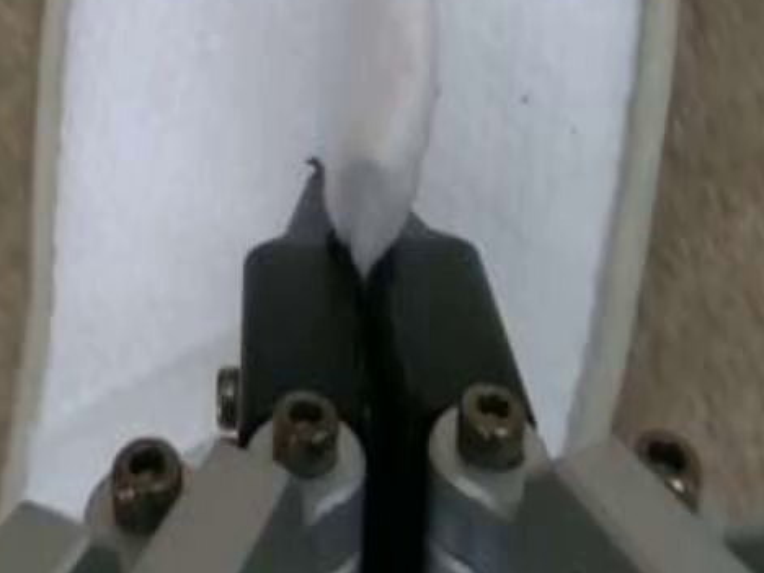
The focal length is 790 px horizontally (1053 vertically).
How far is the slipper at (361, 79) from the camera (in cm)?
15.3
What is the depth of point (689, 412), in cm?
13.9
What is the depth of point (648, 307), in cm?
14.3
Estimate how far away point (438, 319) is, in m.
0.108
